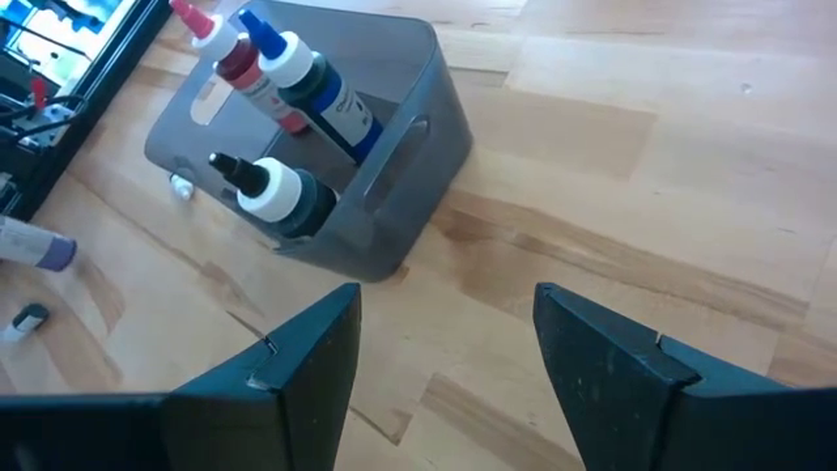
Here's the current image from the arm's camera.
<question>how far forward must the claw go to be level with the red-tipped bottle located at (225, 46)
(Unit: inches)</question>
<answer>8.1 in</answer>
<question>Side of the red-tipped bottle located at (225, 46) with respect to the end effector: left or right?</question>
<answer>left</answer>
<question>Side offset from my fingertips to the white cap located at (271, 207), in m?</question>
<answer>left: 0.077 m</answer>
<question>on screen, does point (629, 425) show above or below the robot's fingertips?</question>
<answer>below</answer>
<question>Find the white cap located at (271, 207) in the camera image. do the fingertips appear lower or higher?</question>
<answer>lower</answer>
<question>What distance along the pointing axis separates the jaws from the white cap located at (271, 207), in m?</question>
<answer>0.089 m</answer>
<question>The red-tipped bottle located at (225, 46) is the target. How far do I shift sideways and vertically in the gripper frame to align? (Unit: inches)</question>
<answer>left: 5.4 in, then up: 2.9 in</answer>
